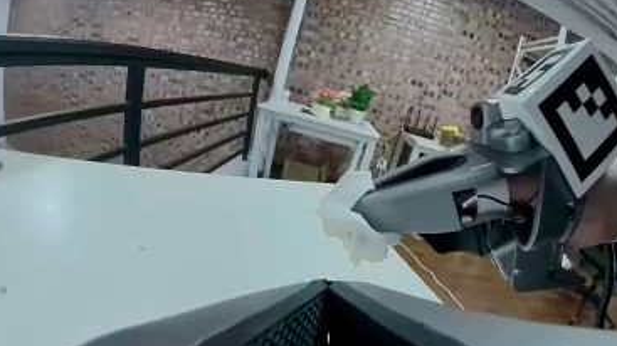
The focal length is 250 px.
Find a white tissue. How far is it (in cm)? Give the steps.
Pixel: (365, 244)
Endpoints: (338, 184), (376, 260)
Span in the image = √((376 - 338)² + (260 - 184)²) = 85 px
True span ≈ 6.2 cm
Distance = focal length × true span / span in the image = 250 × 6.2 / 85 = 18.2 cm
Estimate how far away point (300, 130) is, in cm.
171.4
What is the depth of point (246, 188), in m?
0.48
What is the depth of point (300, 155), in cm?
254.3
